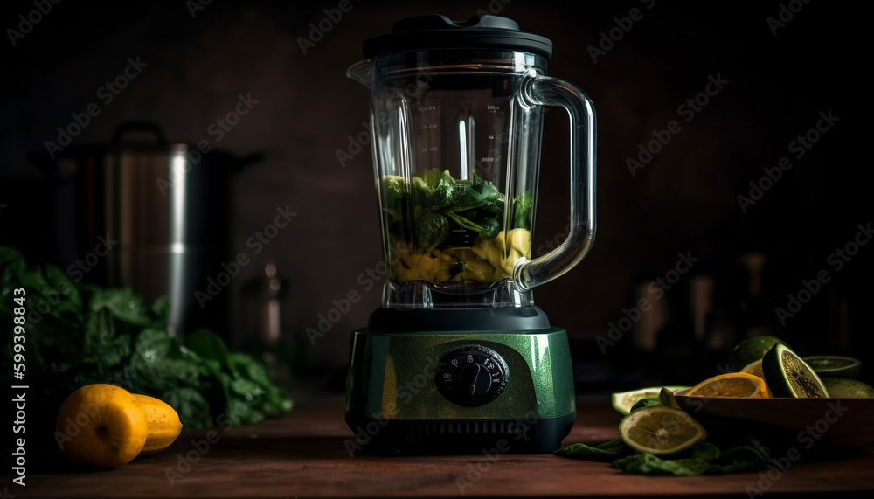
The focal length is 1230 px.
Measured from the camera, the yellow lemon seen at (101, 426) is 1.020 metres away.
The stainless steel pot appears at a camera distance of 1.434 metres.
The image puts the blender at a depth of 1.104 metres.
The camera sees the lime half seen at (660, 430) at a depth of 1.055 metres.
